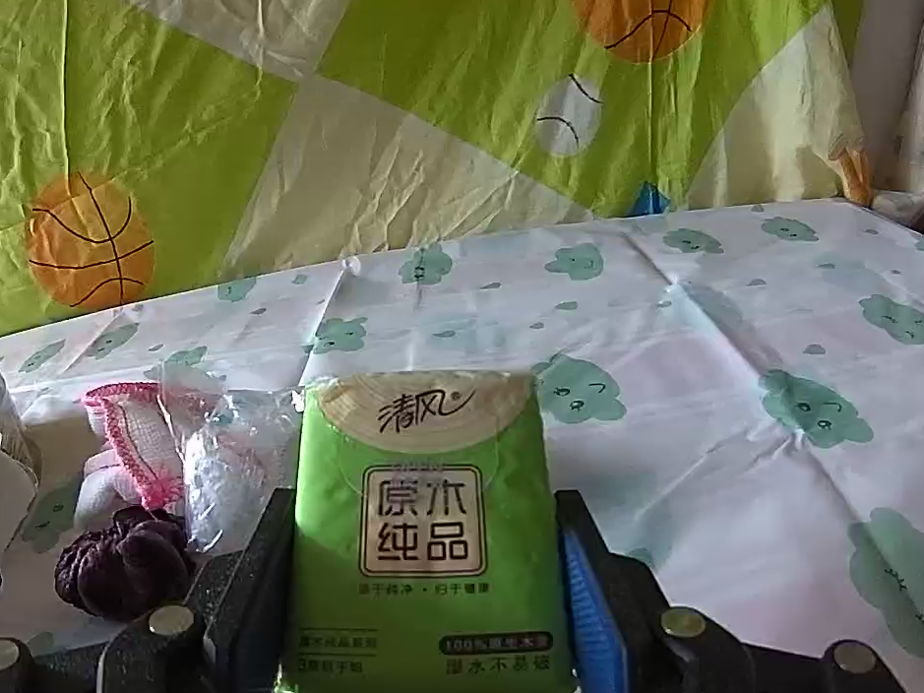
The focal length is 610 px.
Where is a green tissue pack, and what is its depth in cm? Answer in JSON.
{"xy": [428, 574], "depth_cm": 9.8}
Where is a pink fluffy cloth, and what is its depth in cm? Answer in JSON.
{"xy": [145, 423], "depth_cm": 24.1}
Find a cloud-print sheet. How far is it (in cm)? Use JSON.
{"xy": [828, 423], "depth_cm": 21.7}
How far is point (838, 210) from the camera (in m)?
0.44
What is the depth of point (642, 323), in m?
0.34
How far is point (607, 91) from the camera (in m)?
0.46
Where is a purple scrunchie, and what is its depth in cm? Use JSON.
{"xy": [133, 565], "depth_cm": 18.8}
